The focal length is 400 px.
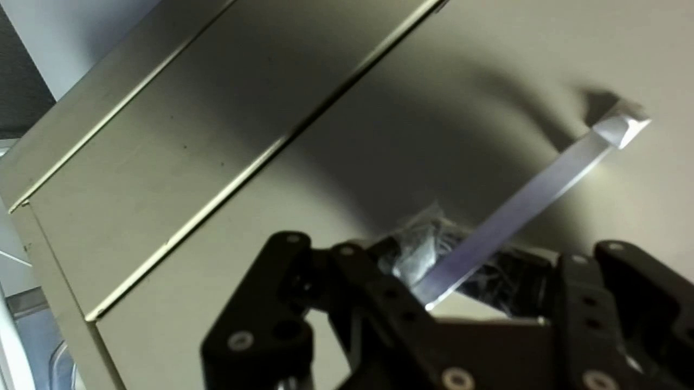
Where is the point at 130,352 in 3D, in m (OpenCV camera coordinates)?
(-0.098, 0.071, 0.179)

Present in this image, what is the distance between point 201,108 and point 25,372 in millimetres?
351

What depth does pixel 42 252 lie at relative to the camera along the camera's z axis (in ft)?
0.678

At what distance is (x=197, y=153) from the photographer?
19.4cm

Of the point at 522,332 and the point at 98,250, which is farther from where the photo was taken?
the point at 98,250

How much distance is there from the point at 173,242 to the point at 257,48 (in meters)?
0.103

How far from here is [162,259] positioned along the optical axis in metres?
0.185

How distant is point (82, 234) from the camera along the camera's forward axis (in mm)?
204

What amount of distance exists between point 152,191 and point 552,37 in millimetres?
192

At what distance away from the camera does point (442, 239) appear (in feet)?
0.459

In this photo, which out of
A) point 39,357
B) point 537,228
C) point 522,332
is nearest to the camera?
point 522,332

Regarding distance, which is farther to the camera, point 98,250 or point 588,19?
point 98,250

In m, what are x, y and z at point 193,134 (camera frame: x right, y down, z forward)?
(-0.078, -0.030, 0.198)

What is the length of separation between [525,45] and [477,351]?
128mm

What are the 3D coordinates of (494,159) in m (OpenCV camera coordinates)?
(0.056, -0.014, 0.156)

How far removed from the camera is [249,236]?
0.174 meters

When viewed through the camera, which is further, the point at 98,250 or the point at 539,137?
the point at 98,250

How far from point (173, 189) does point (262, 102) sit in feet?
0.198

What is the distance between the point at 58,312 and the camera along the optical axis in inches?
7.64

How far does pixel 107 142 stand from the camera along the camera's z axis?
0.212 metres

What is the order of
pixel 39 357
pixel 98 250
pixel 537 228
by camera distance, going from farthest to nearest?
pixel 39 357 → pixel 98 250 → pixel 537 228

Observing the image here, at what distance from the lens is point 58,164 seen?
0.216 meters

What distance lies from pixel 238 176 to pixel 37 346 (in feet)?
1.161
